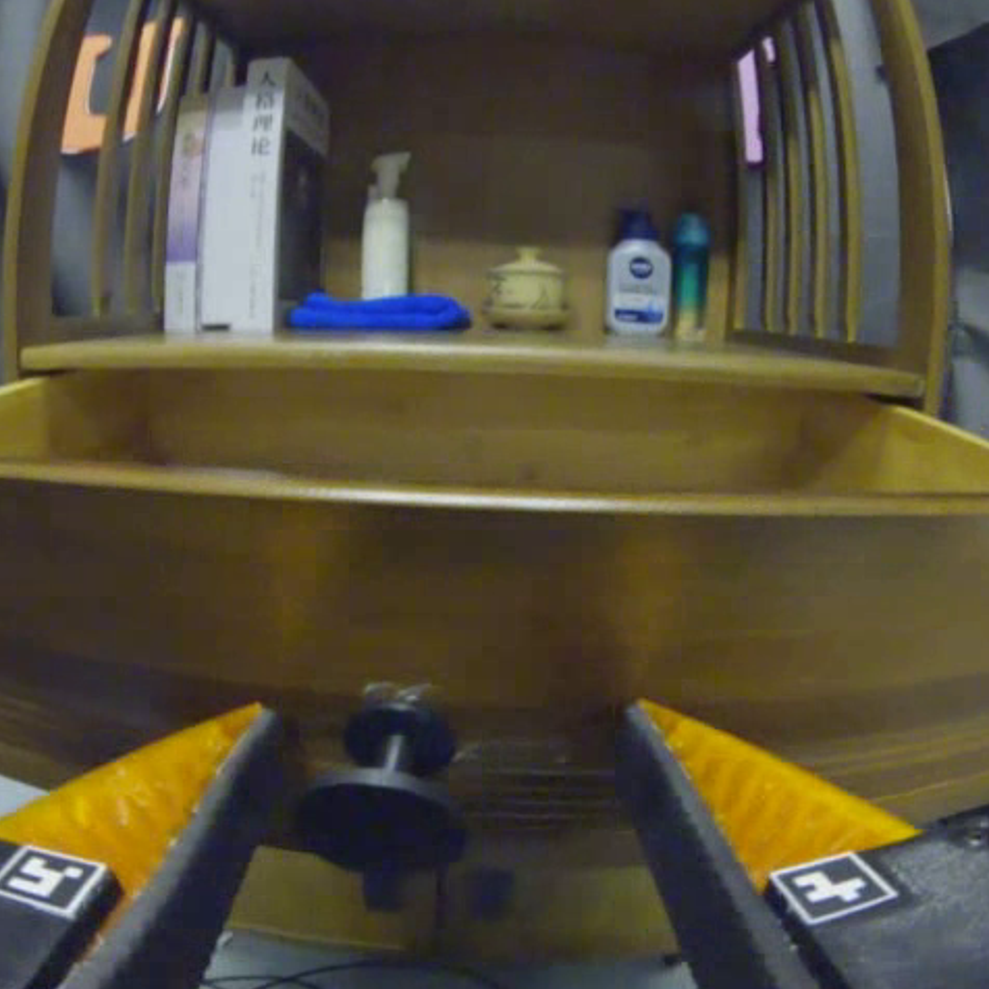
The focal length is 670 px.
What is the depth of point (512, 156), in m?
0.617
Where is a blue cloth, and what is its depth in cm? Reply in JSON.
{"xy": [408, 314], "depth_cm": 51.9}
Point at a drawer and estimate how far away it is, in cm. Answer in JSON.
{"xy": [111, 553], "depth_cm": 13.9}
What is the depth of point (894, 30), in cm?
26.0
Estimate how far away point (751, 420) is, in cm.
37.7
